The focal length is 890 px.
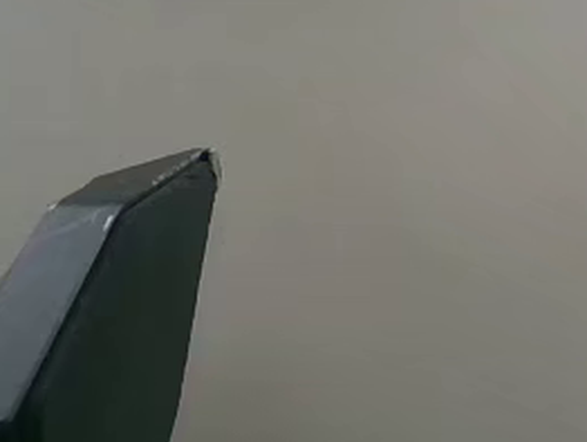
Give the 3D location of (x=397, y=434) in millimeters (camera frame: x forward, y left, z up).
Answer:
(103, -12, -24)

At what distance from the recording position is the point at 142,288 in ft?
0.270

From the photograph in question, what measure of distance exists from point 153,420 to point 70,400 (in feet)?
0.050

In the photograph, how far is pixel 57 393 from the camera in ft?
0.222

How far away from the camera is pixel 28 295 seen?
7.3 cm

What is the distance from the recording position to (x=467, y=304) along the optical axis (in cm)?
11.6

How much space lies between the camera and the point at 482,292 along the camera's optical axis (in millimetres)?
117

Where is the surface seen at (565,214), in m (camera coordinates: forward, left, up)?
(0.125, -0.040, 0.001)

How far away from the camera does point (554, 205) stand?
0.127m

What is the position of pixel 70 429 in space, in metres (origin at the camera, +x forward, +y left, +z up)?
(0.070, 0.016, -0.015)

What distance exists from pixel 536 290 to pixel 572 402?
0.055ft

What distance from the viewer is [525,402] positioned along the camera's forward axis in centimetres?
10.7

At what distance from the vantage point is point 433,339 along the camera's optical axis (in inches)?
4.43

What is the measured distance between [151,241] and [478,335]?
0.157 ft

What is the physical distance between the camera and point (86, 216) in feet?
0.261
